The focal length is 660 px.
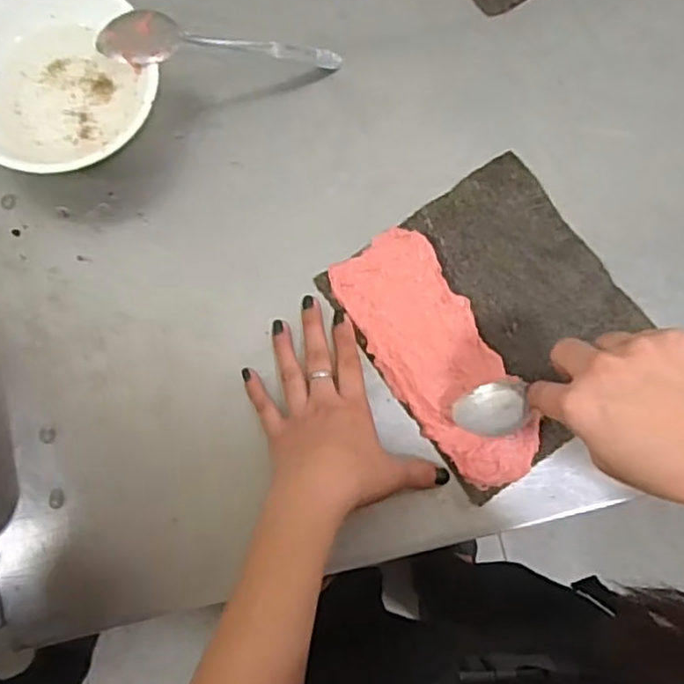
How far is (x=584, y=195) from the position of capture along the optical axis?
0.50m

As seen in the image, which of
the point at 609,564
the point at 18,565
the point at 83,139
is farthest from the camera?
the point at 609,564

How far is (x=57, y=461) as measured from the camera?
0.46m

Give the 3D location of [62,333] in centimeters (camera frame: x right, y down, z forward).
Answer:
(-19.9, -0.5, 47.6)

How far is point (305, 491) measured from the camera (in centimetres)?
35.7

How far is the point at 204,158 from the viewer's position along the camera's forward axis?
1.682ft

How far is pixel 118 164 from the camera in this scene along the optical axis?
0.51 m

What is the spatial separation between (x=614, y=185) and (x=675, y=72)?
10.4 centimetres

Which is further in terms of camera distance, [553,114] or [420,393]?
[553,114]

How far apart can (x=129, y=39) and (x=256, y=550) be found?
0.36 metres

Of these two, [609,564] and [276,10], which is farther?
[609,564]

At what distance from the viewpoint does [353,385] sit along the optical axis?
0.45 meters

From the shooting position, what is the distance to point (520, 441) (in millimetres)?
458

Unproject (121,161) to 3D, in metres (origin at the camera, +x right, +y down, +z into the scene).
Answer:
(-0.165, -0.134, 0.505)

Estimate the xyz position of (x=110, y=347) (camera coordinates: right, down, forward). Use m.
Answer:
(-0.165, 0.005, 0.475)

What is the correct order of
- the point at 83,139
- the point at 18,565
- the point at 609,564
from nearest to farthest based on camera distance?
1. the point at 18,565
2. the point at 83,139
3. the point at 609,564

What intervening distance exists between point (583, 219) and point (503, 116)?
10.0 cm

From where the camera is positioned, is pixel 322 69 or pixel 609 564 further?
pixel 609 564

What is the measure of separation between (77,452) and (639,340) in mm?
364

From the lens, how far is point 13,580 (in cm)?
44.0

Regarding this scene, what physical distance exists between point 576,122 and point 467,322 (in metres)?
0.18

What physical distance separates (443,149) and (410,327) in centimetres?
14.4

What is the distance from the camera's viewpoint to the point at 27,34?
0.50 m
